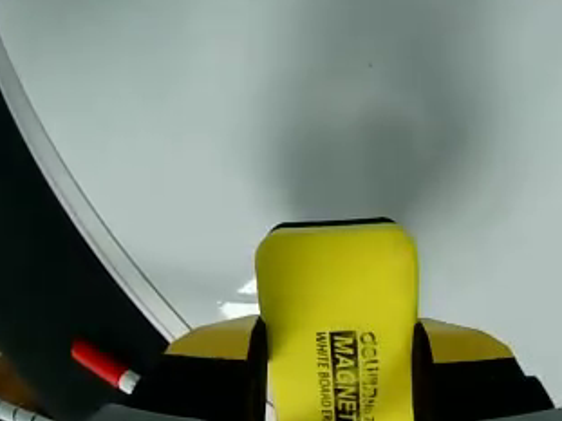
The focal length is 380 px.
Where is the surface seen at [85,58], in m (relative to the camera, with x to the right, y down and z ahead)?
(-0.115, -0.081, 0.185)

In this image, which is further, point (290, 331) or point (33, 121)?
point (33, 121)

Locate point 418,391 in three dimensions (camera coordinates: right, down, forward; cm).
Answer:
(3.4, 4.9, 8.8)

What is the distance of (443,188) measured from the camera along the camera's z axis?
173mm

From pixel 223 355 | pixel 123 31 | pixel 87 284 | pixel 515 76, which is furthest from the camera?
pixel 87 284

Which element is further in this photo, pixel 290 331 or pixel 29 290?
pixel 29 290

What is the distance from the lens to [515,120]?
6.41 inches

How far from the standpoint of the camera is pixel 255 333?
0.100 meters

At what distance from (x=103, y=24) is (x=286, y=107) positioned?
118 millimetres

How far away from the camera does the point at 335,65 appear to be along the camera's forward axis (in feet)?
0.559

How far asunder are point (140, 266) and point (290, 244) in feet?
0.417

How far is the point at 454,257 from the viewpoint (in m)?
0.178

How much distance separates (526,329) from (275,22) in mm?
219

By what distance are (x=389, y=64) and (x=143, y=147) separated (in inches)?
5.15

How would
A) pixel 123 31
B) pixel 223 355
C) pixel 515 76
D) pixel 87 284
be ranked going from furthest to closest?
pixel 87 284 > pixel 123 31 > pixel 515 76 > pixel 223 355

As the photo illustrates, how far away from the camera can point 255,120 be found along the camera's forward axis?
0.179 m

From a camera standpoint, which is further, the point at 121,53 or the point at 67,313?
the point at 67,313

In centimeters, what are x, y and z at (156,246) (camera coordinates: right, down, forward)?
(-6.7, 2.0, 19.5)

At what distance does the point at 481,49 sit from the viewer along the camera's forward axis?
15.9 centimetres

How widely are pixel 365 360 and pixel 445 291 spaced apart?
0.334 feet

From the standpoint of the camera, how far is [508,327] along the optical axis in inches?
7.13

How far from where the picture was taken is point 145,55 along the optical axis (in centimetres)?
18.1

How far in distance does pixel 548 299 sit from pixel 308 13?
0.675 ft
